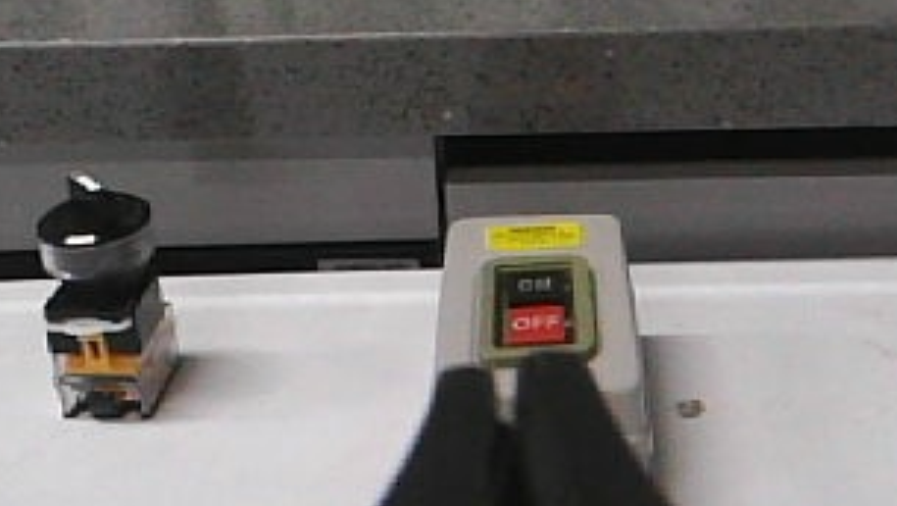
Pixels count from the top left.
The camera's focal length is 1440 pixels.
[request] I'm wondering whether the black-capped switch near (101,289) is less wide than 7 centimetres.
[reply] yes
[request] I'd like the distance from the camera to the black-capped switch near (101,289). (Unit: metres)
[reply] around 0.44 metres
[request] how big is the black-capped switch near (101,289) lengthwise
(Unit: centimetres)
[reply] around 7 centimetres
